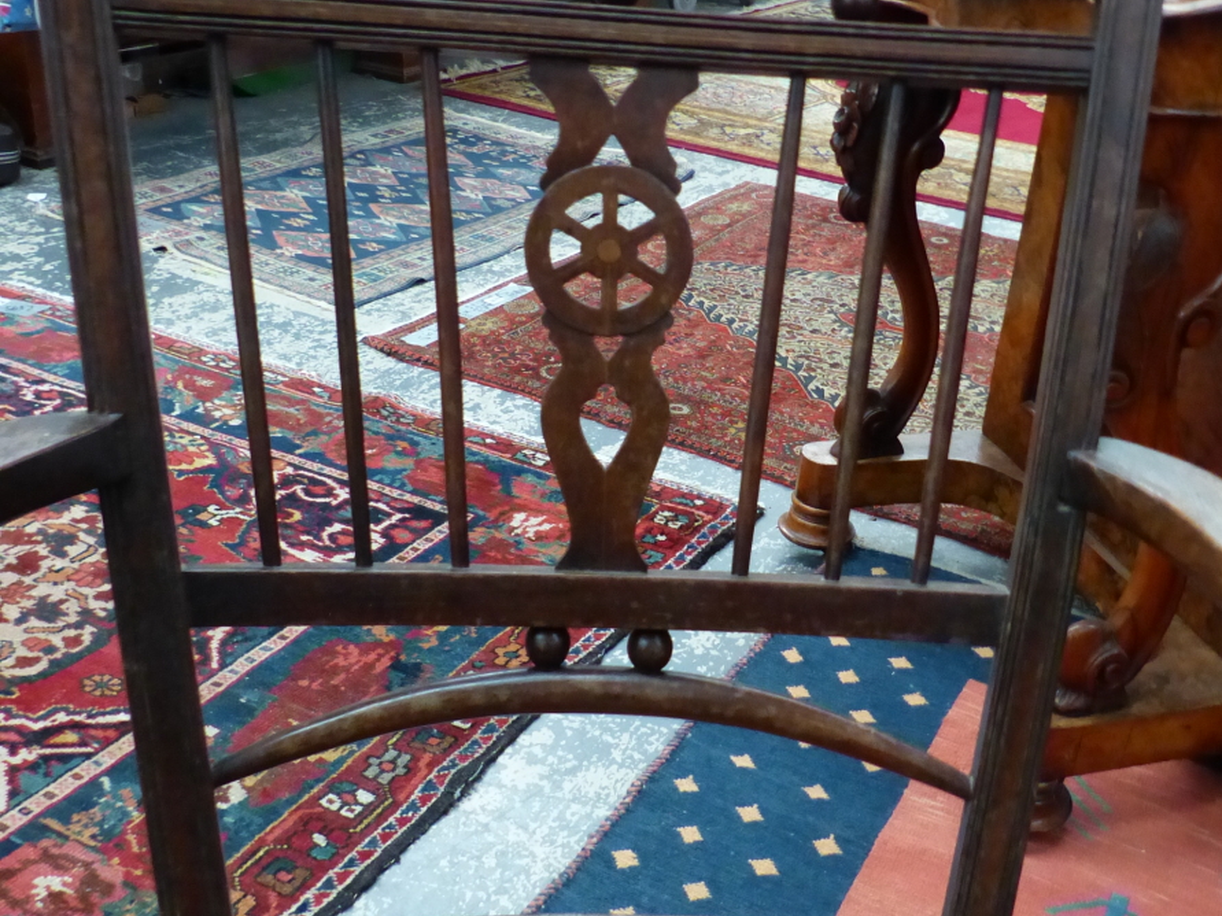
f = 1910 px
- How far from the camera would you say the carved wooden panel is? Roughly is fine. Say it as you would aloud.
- Eighty-six centimetres
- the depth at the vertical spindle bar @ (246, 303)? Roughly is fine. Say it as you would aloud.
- Eighty-five centimetres
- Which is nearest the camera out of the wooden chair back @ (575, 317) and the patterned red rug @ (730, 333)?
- The wooden chair back
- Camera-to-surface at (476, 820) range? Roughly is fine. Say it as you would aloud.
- One hundred fifty centimetres
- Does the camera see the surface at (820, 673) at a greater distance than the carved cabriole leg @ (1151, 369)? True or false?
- True
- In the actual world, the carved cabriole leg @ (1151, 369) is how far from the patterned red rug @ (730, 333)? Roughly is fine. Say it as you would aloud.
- One hundred eighteen centimetres
